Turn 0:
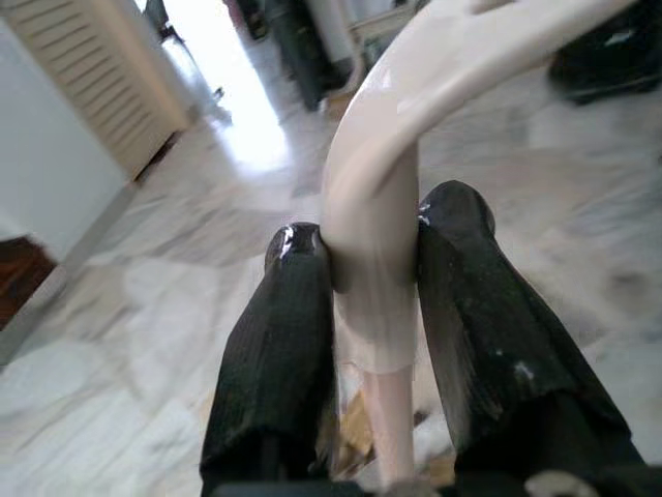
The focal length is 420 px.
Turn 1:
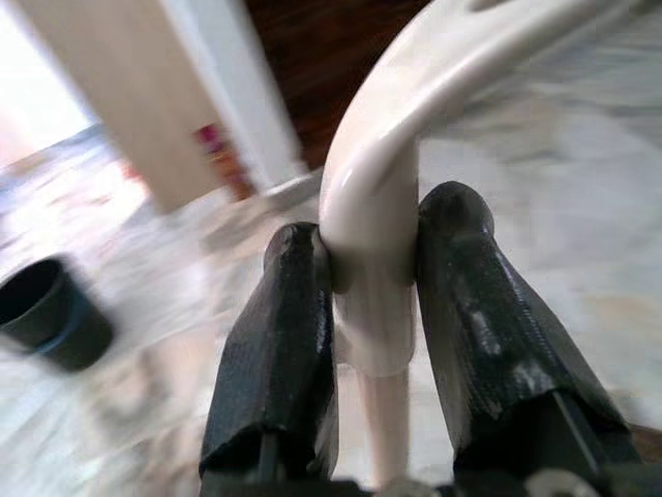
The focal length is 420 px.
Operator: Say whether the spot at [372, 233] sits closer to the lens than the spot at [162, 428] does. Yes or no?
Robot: Yes
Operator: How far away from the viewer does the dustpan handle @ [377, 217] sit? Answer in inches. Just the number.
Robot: 3.1
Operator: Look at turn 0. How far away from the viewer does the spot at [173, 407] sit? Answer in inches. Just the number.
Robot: 41.4
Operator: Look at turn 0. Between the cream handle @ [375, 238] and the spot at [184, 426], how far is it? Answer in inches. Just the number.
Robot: 42.3
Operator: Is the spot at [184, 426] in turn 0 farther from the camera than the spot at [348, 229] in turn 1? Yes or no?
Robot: Yes
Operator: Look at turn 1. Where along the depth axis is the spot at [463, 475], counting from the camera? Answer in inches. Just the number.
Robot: 3.7
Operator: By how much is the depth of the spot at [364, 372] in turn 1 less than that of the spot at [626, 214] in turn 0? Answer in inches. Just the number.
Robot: 34.1
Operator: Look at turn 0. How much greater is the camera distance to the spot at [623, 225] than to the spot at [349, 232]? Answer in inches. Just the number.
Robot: 34.9
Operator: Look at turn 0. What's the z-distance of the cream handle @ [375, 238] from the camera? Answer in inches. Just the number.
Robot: 3.2
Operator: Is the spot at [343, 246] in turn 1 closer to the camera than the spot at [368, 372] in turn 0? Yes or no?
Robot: Yes
